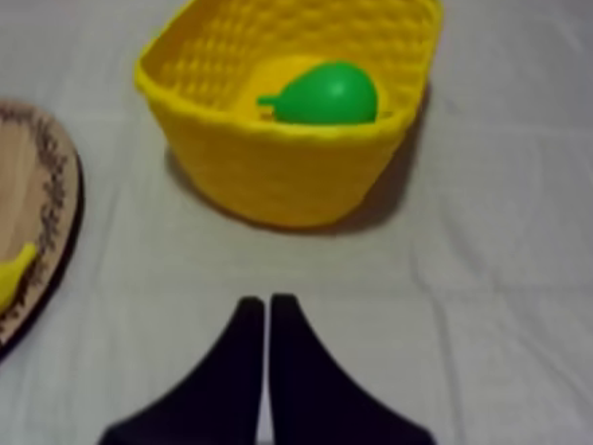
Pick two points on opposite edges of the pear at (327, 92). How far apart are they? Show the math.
True span ≈ 7.6 cm
Opposite edges: (277, 92), (377, 92)
Apparent span = 377 - 277 = 100 px
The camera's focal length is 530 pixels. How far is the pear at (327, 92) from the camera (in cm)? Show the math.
Depth = focal length * true span / apparent span = 530 * 7.6 / 100 = 40.3 cm
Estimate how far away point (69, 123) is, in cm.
43.5
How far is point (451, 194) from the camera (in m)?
0.378
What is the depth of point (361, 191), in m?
0.330
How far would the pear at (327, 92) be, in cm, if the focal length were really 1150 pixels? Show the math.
Depth = focal length * true span / apparent span = 1150 * 7.6 / 100 = 87.4 cm
